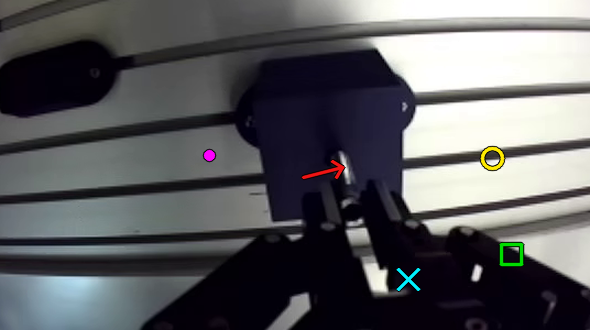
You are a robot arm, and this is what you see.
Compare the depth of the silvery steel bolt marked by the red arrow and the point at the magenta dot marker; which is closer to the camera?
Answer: The silvery steel bolt marked by the red arrow
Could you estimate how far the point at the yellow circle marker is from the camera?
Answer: 0.30 m
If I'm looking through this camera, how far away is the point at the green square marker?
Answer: 0.12 m
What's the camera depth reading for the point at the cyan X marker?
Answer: 0.12 m
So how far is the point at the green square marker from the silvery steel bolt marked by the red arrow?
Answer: 0.10 m
